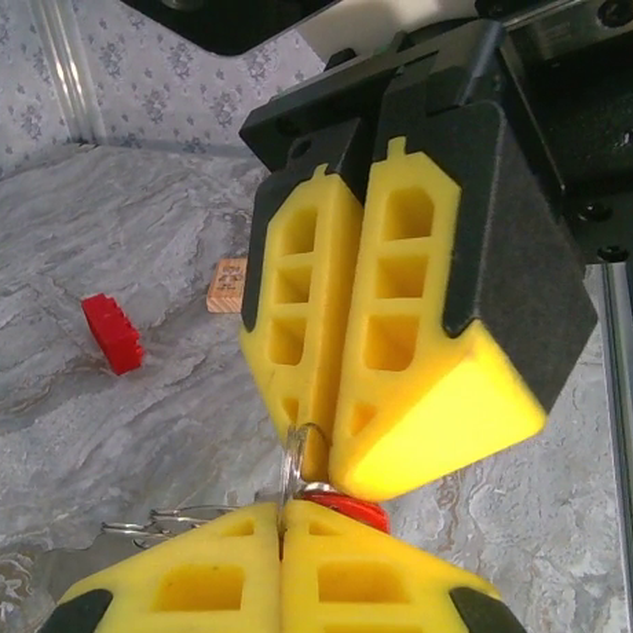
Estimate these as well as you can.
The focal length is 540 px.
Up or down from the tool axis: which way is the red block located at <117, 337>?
down
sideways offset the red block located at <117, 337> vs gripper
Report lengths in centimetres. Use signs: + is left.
11.2
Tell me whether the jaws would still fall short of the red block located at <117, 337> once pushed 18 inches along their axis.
no
